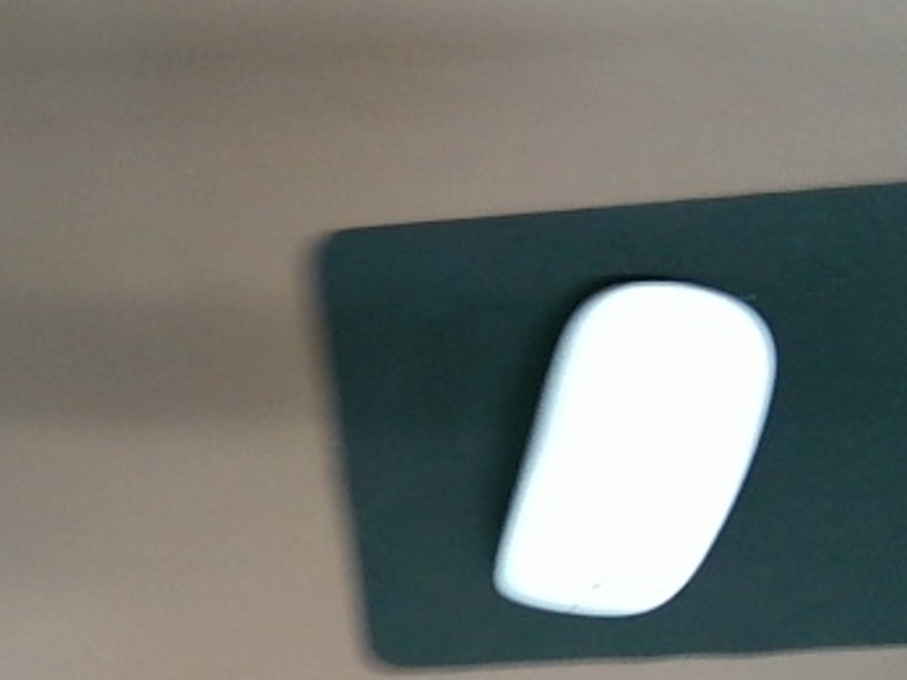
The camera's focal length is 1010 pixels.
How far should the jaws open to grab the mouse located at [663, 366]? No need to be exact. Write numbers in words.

six centimetres

